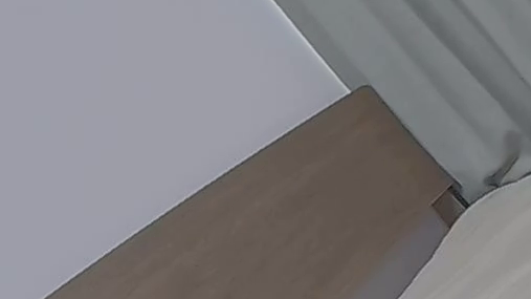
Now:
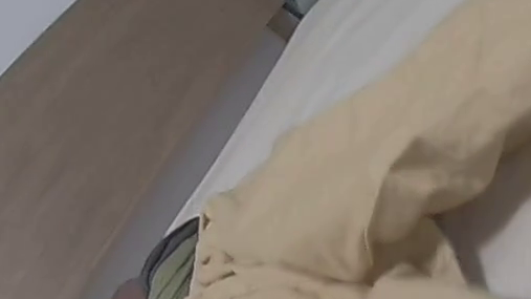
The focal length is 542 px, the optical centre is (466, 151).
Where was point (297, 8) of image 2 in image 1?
[463, 196]
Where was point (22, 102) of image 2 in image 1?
[200, 230]
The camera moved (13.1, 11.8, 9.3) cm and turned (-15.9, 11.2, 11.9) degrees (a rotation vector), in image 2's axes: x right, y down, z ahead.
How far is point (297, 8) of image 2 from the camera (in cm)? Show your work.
Same point in image 1: (463, 196)
Lens distortion: too large to triangulate
Depth ≈ 145.5 cm
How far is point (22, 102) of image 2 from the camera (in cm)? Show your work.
Same point in image 1: (200, 230)
Lens distortion: too large to triangulate
Depth ≈ 91.5 cm
